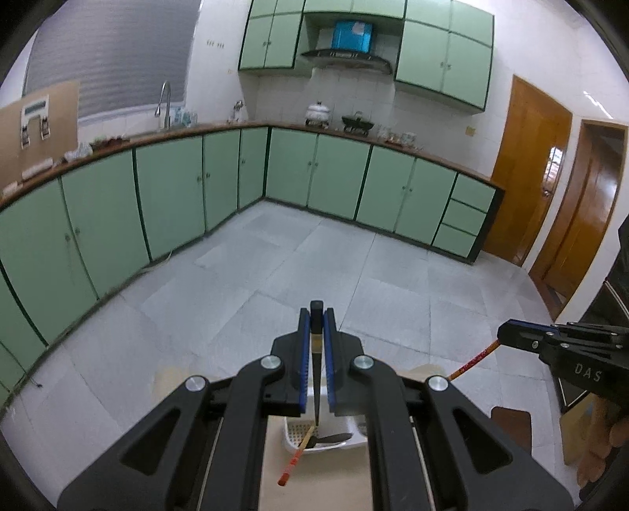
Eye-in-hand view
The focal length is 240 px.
From the lens, pixel column 409, row 297 is about 1.44 m away.
As the crow flies, pixel column 172, row 187 to pixel column 409, row 297 is 1.61 m.
Seen from the camera, pixel column 279, row 118 lies further off than pixel column 278, row 253 by about 0.74 m.
The depth of pixel column 339, row 177 is 2.00 m.
As for pixel column 473, row 200 and pixel column 172, row 187, the farther away is pixel column 473, row 200.
A straight line from pixel column 339, row 177 to pixel column 278, row 253 would be 0.88 m long.
